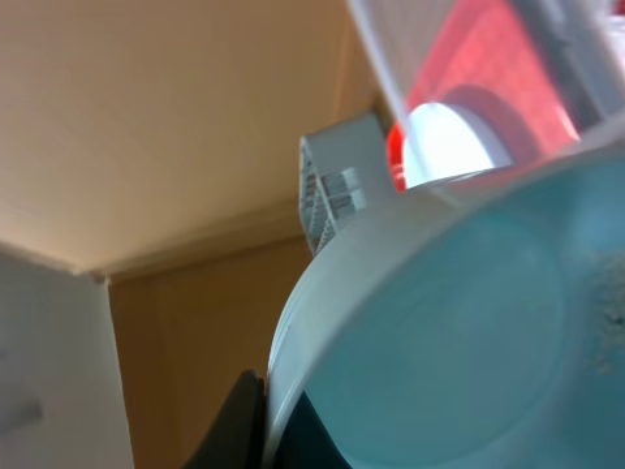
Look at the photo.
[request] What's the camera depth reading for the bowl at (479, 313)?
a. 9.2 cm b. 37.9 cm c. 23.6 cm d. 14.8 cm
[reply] d
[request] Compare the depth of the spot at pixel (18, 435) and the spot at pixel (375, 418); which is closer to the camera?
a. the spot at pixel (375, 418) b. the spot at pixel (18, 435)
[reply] a
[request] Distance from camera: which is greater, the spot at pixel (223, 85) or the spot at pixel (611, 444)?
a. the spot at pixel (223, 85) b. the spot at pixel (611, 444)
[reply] a
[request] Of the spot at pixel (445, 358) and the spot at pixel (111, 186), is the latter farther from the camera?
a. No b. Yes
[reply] b
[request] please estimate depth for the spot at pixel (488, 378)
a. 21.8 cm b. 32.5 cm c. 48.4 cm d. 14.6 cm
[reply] d
